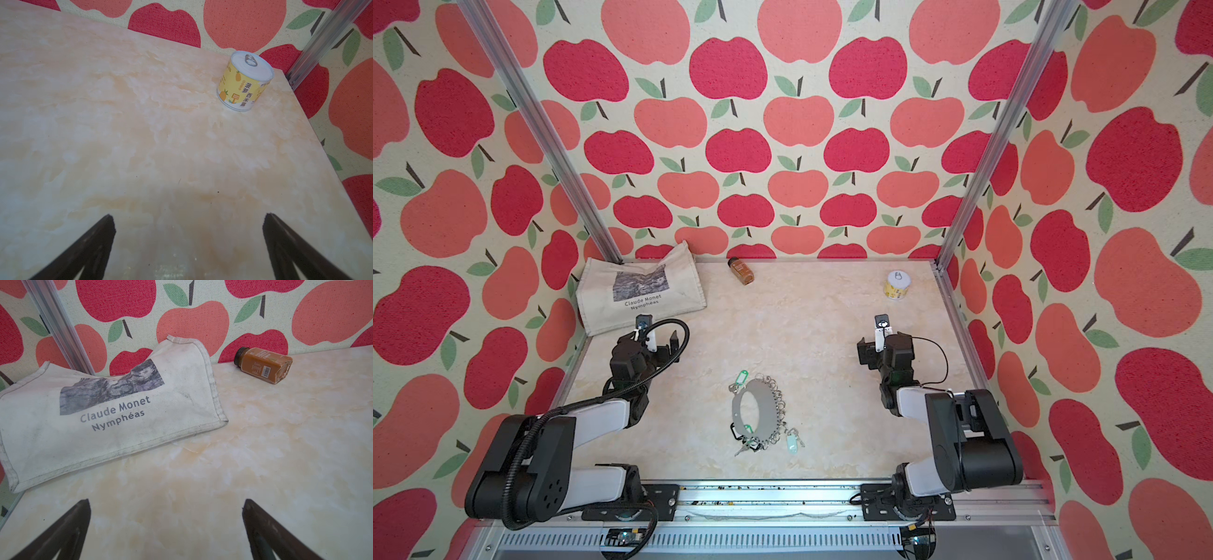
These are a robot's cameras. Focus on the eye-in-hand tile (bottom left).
gripper-frame in-plane TCP move to the spice jar near (262,364): Right by 8.2 inches / up by 1.3 inches
the tote bag near (102,415) lateral side relative to the gripper: Left
forward reach from fingertips to the spice jar near (262,364): 10.8 inches
the tote bag near (102,415) along-axis offset from the fingertips: 6.0 inches
